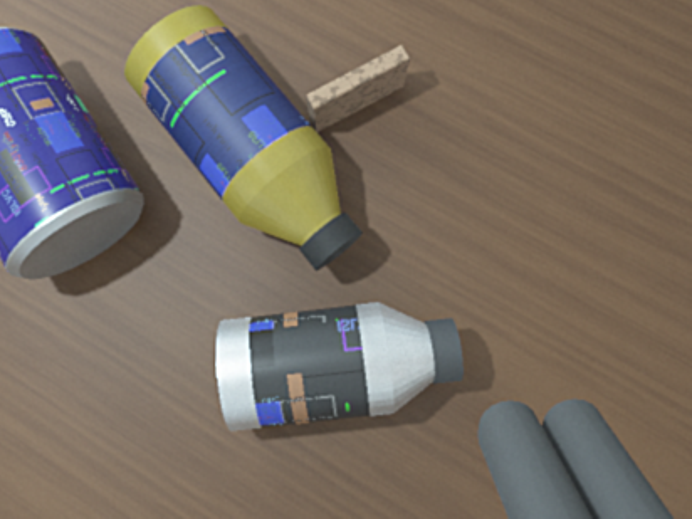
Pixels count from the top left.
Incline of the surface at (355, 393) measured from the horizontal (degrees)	33
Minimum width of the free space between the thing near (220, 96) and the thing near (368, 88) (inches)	0.2
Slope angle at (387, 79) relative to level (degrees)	89
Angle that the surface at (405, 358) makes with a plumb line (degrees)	58
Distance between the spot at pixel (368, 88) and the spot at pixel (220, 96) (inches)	3.1
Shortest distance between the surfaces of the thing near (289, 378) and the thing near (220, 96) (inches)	0.7
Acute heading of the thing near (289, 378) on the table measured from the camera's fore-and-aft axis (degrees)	80
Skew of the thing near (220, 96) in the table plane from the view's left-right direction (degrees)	51
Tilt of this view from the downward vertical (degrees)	7
